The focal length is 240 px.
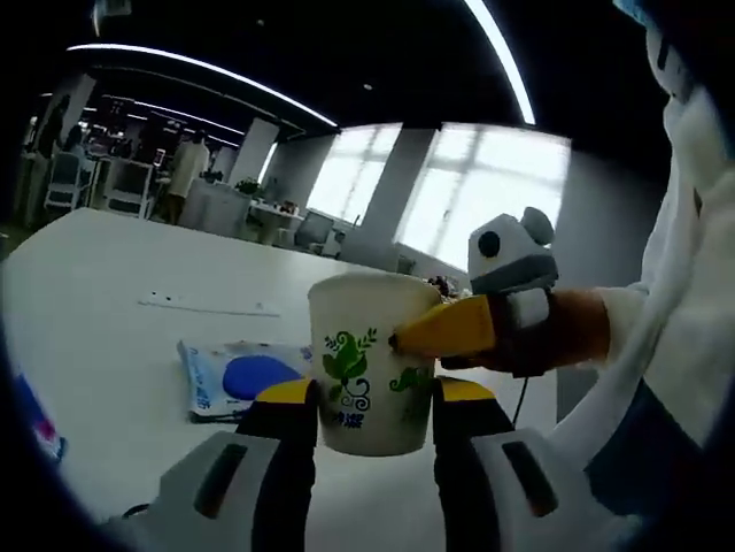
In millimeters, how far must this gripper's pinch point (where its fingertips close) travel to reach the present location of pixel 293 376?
222

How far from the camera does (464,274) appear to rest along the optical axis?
7.732 ft

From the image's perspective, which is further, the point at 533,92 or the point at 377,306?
the point at 533,92

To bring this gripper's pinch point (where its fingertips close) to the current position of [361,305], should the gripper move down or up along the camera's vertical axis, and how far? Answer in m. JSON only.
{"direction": "up", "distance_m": 0.037}

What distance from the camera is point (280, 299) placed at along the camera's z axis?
54.2 cm

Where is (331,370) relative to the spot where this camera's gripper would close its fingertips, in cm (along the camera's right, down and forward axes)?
(-1.6, -0.9, -2.9)

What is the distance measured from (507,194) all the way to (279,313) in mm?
2473

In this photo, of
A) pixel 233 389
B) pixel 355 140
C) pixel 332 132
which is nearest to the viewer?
pixel 233 389

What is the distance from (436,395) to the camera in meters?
0.098

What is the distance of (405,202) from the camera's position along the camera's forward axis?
9.692ft

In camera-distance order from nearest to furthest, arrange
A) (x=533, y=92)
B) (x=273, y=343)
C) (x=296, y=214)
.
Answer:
(x=273, y=343)
(x=533, y=92)
(x=296, y=214)

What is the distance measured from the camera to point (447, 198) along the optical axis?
2.639 m

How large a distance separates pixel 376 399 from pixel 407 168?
3291 millimetres

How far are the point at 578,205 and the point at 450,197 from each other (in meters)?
1.458

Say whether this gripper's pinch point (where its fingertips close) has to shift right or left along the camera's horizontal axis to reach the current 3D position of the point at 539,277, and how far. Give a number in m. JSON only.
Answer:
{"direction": "right", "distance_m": 0.129}

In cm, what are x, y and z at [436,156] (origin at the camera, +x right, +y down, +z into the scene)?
(78.3, -148.8, 280.6)

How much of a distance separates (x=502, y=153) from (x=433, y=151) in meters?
0.944

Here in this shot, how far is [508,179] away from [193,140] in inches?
133.38

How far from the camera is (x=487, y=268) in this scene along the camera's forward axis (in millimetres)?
192

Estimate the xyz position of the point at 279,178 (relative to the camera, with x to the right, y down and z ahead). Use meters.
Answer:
(-2.482, -2.415, 5.568)

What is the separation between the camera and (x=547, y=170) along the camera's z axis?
6.173 ft

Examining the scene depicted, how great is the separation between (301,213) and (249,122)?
3102 millimetres

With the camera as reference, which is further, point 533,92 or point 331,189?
point 331,189

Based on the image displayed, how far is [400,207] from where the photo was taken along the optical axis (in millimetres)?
3001

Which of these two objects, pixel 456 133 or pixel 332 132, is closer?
pixel 456 133

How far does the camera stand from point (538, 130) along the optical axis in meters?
1.931

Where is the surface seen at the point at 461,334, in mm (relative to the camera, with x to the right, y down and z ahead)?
(37, 26, 98)
